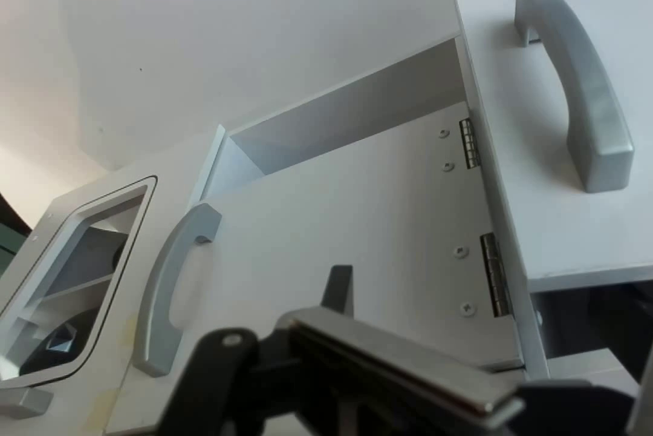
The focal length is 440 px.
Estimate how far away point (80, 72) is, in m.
0.47
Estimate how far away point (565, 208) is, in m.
0.17
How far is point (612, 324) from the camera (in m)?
0.14
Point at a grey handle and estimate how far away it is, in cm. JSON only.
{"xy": [157, 336], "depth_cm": 26.2}
